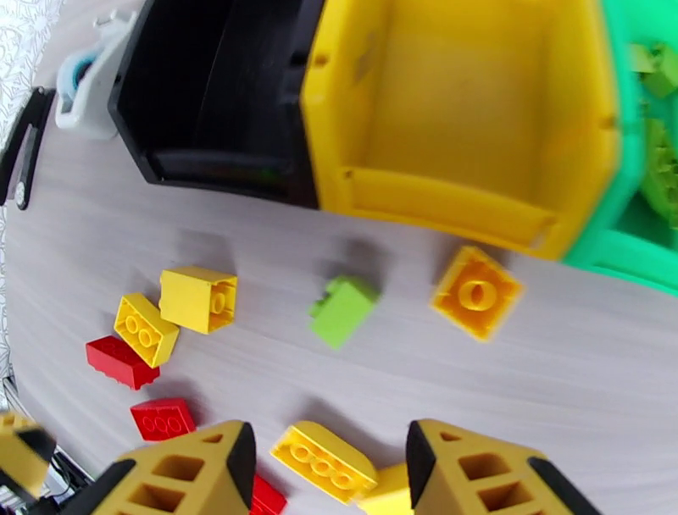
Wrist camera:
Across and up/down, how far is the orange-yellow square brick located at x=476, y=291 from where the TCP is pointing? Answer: right 5.9 centimetres, up 0.4 centimetres
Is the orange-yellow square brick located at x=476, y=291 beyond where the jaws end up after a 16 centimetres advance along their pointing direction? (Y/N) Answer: N
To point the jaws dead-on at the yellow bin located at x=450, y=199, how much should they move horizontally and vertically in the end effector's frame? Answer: right 4.5 centimetres, up 4.1 centimetres
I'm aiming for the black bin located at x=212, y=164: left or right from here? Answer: left
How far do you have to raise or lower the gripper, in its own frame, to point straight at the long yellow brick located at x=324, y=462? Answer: down 11.3 centimetres
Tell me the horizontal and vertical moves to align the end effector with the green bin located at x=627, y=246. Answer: right 13.0 centimetres, up 3.6 centimetres
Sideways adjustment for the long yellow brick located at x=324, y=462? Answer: left 1.0 centimetres
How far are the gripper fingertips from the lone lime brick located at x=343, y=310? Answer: around 8.7 centimetres
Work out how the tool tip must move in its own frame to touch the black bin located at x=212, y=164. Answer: left 6.7 centimetres, up 4.9 centimetres, forward 11.9 centimetres
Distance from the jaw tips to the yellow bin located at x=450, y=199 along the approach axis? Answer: around 8.2 centimetres
